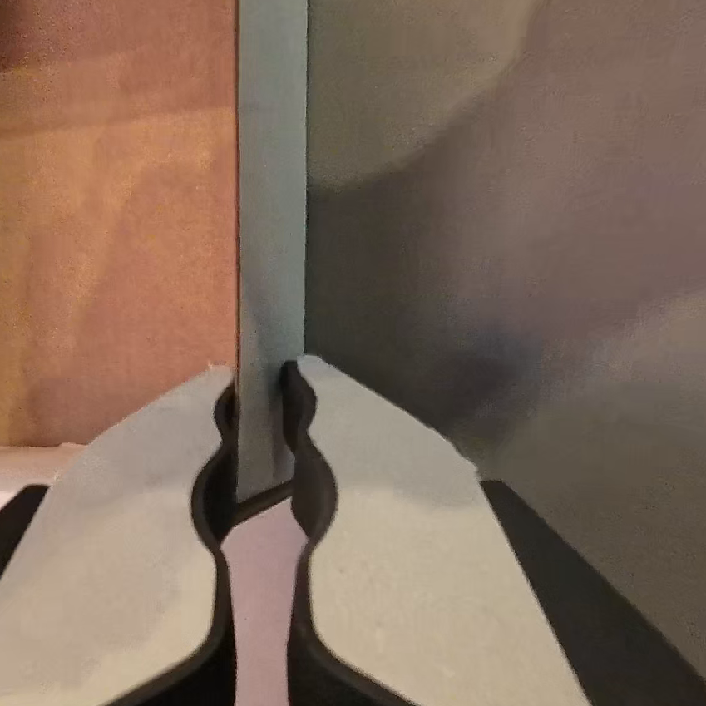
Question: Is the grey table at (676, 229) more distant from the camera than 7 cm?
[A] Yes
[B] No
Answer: [A] Yes

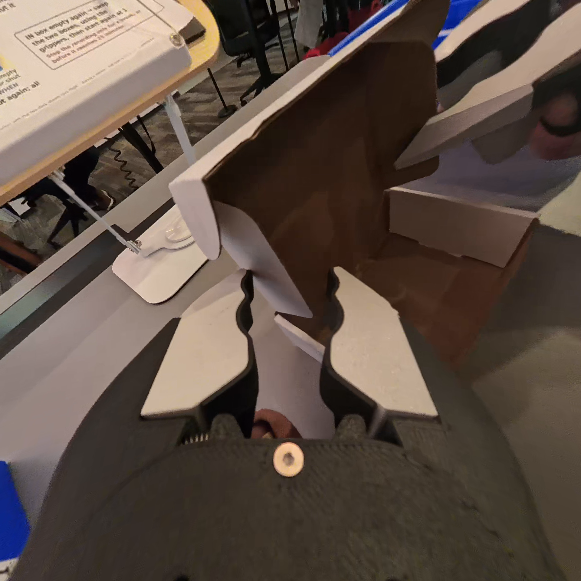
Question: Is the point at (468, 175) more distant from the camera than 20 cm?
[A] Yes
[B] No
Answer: [A] Yes

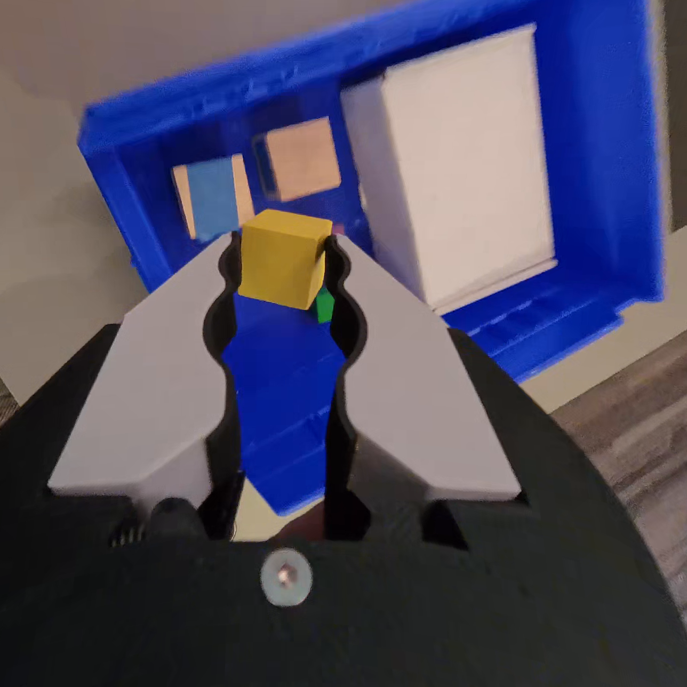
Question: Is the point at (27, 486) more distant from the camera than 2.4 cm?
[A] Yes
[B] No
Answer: [A] Yes

